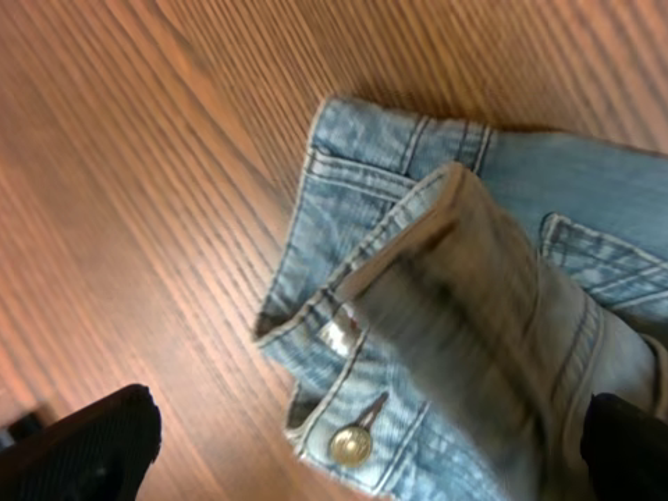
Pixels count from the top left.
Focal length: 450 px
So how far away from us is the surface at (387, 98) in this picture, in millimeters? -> Around 187 millimeters
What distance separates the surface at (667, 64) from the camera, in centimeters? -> Around 15.6 centimeters
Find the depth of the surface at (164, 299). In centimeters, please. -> Around 23.9 centimeters
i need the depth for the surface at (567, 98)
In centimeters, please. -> Around 16.8 centimeters
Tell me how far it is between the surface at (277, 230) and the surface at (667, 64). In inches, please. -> Around 6.7 inches
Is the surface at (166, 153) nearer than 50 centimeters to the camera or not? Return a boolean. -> True
